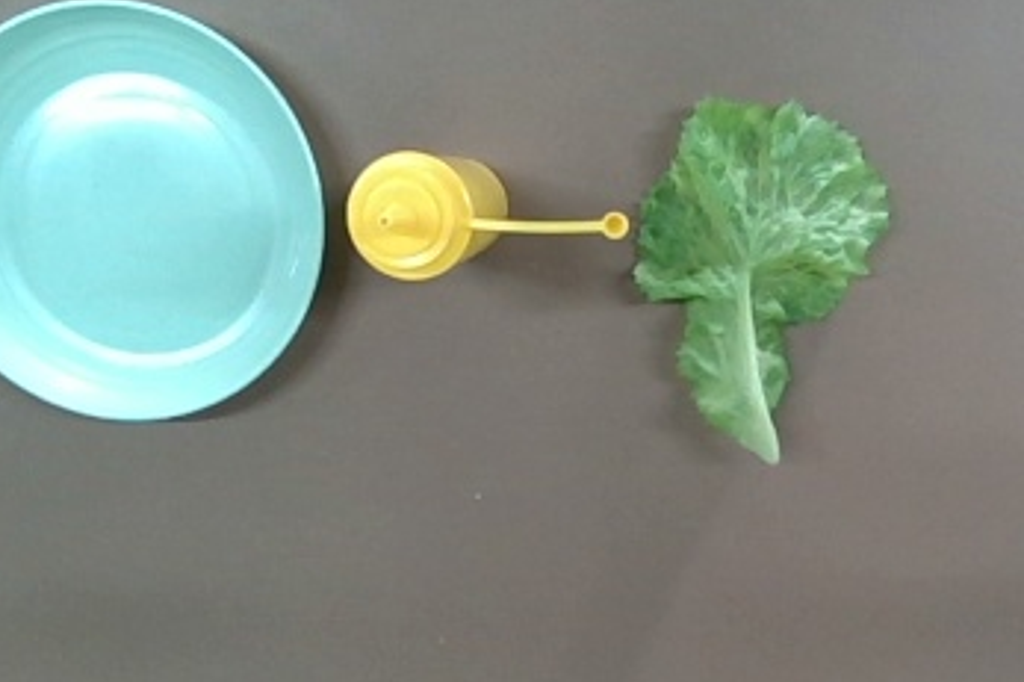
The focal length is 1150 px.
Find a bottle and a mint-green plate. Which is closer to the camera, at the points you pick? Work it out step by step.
Bottle: pixel (423, 219), depth ≈ 41.9 cm
Mint-green plate: pixel (119, 208), depth ≈ 56.1 cm
Depths: 41.9 < 56.1
Closer to the camera: bottle
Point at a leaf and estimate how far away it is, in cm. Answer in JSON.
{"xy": [753, 255], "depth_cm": 54.9}
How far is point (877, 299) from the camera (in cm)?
57.6
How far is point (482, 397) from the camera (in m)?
0.586
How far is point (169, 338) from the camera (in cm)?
57.2
